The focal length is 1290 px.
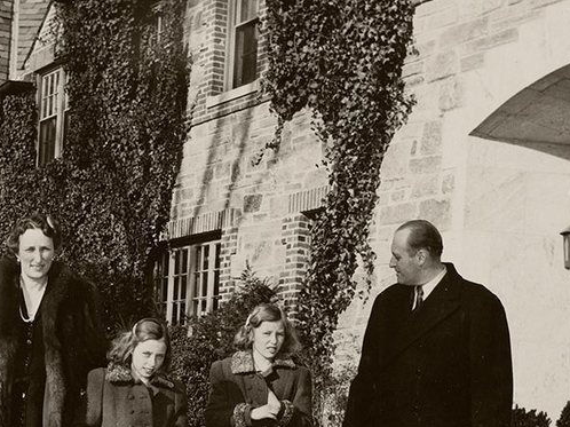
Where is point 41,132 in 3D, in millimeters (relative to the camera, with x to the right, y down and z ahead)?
(-3739, -1256, 19748)

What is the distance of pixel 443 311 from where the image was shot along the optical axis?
19.5 ft

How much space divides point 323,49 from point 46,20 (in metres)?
8.22

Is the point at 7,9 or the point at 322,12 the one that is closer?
the point at 322,12

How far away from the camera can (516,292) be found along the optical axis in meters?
10.8

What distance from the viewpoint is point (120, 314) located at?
15.3 m

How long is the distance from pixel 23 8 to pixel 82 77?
202 inches

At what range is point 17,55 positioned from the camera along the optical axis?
2160 centimetres

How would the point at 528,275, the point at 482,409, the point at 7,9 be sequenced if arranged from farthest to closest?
the point at 7,9
the point at 528,275
the point at 482,409

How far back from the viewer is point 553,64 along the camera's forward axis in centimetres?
998

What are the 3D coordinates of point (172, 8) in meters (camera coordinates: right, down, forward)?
(-1.40, -2.53, 16.05)

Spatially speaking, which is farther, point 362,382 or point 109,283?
point 109,283

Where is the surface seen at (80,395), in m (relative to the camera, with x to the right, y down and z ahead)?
(-0.94, 0.84, 5.87)

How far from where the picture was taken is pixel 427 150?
11.3 meters

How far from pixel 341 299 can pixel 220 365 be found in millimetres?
6003

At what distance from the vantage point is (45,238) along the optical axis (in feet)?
19.1

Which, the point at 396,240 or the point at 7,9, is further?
the point at 7,9

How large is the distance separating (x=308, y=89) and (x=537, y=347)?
11.9 ft

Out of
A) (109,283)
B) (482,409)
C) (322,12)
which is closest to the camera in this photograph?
(482,409)

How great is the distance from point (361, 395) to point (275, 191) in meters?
7.45

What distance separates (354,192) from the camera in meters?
12.2

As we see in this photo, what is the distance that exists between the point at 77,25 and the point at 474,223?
8863mm

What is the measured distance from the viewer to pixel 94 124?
1724 centimetres
